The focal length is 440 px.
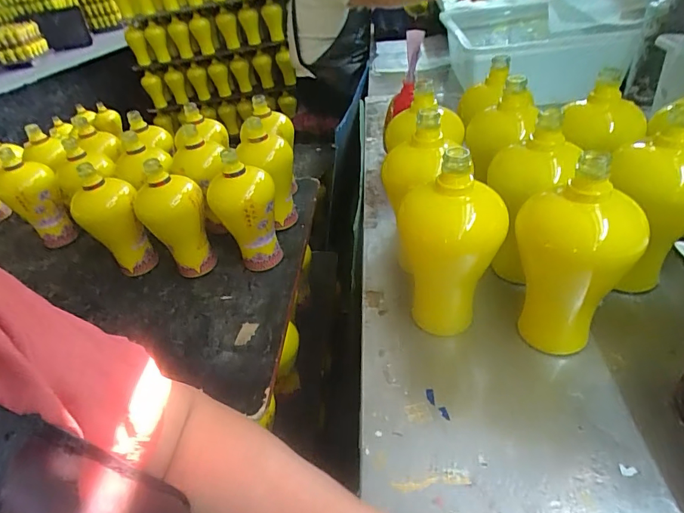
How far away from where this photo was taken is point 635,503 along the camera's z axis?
1.150ft

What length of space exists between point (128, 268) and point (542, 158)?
67.2 cm

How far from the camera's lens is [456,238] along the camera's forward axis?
0.417 meters

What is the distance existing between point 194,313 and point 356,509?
0.495m

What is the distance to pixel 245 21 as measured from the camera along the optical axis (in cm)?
148.4

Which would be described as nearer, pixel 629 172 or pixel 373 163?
pixel 629 172

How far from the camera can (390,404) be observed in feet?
1.452

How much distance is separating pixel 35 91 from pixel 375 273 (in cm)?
193.7

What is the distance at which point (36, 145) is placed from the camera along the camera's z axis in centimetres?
87.0

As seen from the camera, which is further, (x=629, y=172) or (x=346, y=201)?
(x=346, y=201)

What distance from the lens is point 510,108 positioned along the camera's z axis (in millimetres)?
556

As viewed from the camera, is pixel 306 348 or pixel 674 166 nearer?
pixel 674 166

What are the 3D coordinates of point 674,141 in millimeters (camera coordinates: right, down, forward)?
(325, -113, 437)

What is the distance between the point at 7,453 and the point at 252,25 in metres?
1.589

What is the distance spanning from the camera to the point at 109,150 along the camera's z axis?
882 mm

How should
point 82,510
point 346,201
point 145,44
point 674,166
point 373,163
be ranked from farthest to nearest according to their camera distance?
point 145,44 > point 346,201 > point 373,163 > point 674,166 > point 82,510

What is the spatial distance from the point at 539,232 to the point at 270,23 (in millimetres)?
1340

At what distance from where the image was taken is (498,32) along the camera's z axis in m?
1.083

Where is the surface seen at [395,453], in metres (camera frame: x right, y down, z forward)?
(0.049, 0.181, 0.402)

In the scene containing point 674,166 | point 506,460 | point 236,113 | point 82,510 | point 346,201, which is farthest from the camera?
point 236,113

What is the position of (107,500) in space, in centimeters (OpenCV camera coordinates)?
(-12.3, 12.7, 22.4)

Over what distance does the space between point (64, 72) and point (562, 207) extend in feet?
7.011

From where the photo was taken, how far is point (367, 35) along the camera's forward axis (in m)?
1.295
